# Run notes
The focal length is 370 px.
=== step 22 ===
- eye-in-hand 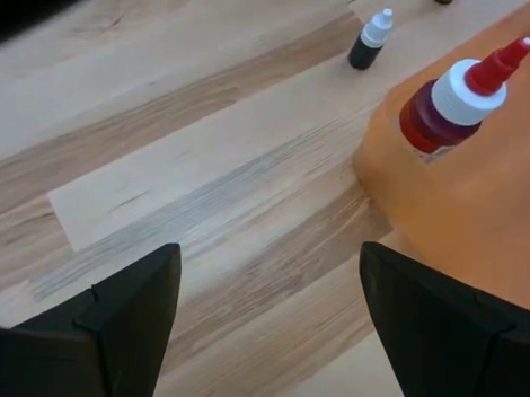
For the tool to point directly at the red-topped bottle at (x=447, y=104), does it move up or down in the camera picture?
Up in the wrist-cam view.
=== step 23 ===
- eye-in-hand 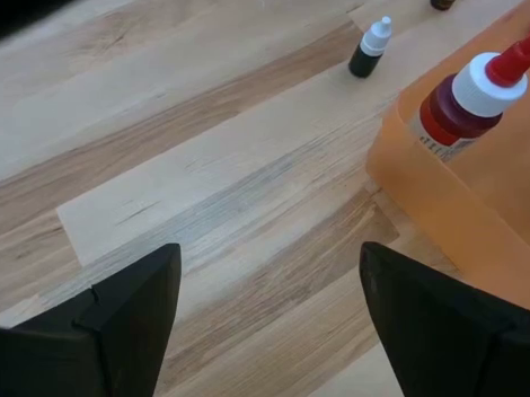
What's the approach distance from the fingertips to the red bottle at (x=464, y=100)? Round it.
I'd say 0.08m.
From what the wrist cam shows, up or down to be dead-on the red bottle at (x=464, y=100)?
The answer is up.
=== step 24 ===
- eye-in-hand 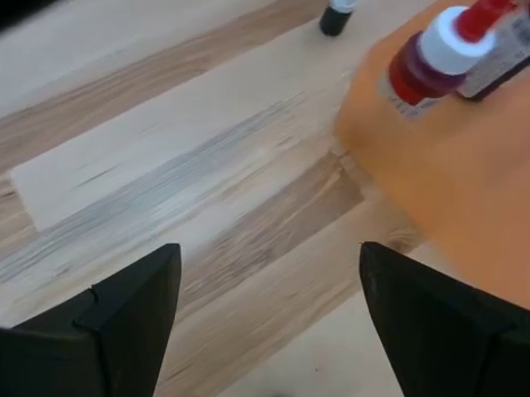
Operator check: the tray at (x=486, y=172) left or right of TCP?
My answer: right.
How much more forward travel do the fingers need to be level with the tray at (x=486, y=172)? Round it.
0.15m from the fingertips.
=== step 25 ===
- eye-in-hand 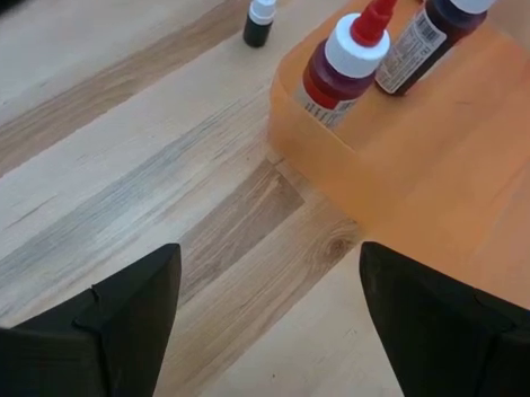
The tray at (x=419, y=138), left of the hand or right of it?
The tray at (x=419, y=138)? right.
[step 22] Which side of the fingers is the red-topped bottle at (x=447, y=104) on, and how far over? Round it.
Maybe 0.09m right.
